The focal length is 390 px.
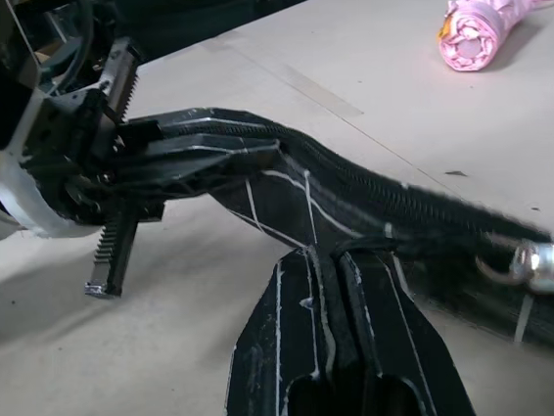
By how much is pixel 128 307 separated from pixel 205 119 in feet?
0.47

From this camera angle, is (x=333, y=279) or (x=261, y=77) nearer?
(x=333, y=279)

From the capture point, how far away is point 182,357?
0.21 meters

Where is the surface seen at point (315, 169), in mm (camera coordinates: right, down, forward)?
(13, -12, 127)

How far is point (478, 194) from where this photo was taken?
0.821 ft

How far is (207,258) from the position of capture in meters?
0.25

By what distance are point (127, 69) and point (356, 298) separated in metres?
0.15

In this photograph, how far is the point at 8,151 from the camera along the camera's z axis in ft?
0.48

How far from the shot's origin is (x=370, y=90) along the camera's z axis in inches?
14.68

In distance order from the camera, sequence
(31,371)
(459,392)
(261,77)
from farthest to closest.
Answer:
(261,77) > (31,371) > (459,392)

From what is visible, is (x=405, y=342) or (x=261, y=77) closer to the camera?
(x=405, y=342)

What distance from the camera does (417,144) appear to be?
0.30 m

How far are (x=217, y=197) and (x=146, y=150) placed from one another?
0.113 ft

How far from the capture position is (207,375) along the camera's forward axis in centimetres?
19.6

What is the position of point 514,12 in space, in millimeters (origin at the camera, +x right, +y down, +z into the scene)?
(225, -186, 361)

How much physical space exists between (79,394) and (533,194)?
0.29 metres

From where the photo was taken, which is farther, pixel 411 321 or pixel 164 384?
pixel 164 384

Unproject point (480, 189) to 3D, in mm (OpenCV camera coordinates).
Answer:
(135, -12, 253)

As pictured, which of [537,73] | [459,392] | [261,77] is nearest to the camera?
[459,392]

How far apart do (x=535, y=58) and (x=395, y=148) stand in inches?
7.17

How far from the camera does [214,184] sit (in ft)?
0.49

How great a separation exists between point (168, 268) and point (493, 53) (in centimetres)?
33.4

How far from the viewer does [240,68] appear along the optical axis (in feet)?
1.56
